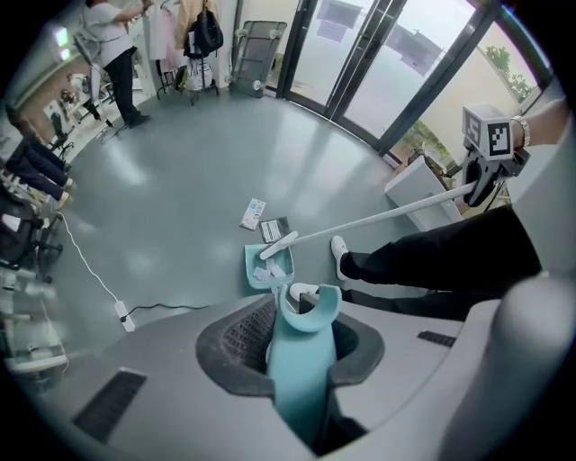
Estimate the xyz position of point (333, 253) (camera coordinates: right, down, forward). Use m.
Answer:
(0.298, 0.155, 0.847)

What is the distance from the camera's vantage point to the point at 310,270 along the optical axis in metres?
0.782

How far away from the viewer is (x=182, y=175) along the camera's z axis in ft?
2.579

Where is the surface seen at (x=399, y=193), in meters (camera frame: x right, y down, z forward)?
(1.143, -0.374, 1.137)

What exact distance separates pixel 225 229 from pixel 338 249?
697 mm

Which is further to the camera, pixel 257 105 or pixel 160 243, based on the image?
pixel 257 105

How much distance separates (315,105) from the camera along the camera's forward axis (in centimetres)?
143.9

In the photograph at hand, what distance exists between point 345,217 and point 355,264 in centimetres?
43.3

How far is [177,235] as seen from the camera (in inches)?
26.03

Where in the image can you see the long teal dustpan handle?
(303, 382)

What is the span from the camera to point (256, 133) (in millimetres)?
1092

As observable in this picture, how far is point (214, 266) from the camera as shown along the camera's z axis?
665 mm

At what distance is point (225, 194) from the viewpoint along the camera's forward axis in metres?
0.818

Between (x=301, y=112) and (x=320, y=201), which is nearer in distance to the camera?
(x=320, y=201)

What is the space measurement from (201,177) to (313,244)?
2.913 ft

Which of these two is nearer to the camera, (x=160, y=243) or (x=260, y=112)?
(x=160, y=243)

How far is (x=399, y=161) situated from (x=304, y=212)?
1.717 m

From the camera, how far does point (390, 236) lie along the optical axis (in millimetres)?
1055
